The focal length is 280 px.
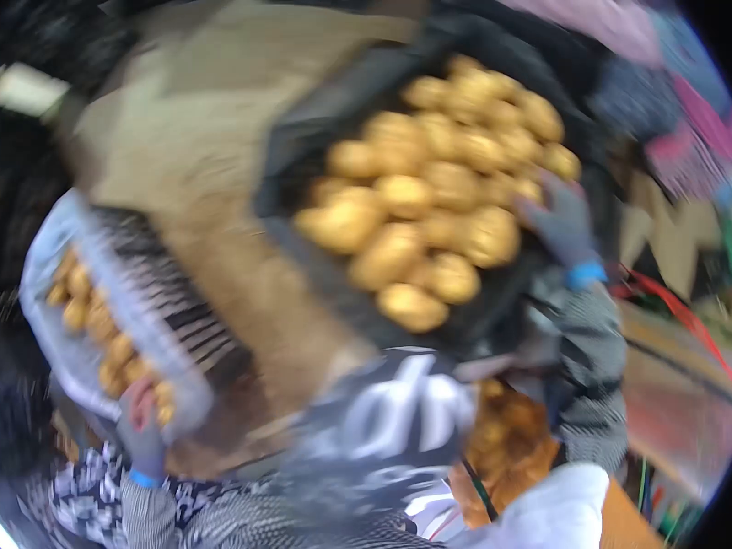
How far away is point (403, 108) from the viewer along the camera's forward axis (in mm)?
363

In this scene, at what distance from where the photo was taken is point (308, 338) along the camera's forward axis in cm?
60.3

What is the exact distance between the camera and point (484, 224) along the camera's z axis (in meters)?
0.367

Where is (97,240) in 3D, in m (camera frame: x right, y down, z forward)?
(-0.473, -0.066, 0.325)

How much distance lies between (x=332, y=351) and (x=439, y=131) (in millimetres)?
485

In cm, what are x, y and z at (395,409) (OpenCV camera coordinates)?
(1.9, 8.1, 15.6)

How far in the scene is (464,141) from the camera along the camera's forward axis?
378 millimetres

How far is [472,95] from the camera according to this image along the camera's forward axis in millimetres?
369

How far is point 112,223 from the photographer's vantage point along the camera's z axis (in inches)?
15.36

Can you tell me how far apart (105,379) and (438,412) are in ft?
2.349

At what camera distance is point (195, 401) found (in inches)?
13.38

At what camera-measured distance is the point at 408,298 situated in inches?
13.80

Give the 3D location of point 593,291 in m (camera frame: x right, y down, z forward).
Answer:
(0.275, 0.018, 0.257)

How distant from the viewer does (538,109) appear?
14.04 inches
